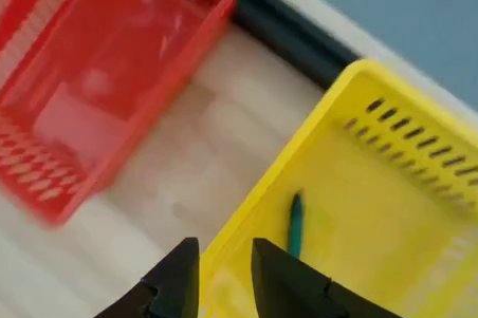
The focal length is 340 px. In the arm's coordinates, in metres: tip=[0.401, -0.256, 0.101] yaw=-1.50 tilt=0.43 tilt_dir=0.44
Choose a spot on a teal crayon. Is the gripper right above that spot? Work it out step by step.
Teal crayon: pixel (296, 225)
Going straight down, the gripper lands at: (235, 238)
Offset right in the picture ≈ 0.031 m
Offset up in the picture ≈ 0.004 m
Picture right, in the arm's axes = (cos(yaw), sin(yaw)) = (cos(-1.50), sin(-1.50)) = (0.071, -0.997)
Picture up, in the arm's axes = (-sin(yaw), cos(yaw)) = (0.997, 0.071)
Move = offset right × picture right + offset up × picture up = 0.031 × (0.071, -0.997) + 0.004 × (0.997, 0.071) = (0.006, -0.031) m
New position = tip + move = (0.401, -0.256) + (0.006, -0.031) = (0.407, -0.287) m
Length of the move = √(0.006² + (-0.031)²) = 0.032 m
Lined up (within 0.02 m)? 0.032 ≥ 0.02, so no
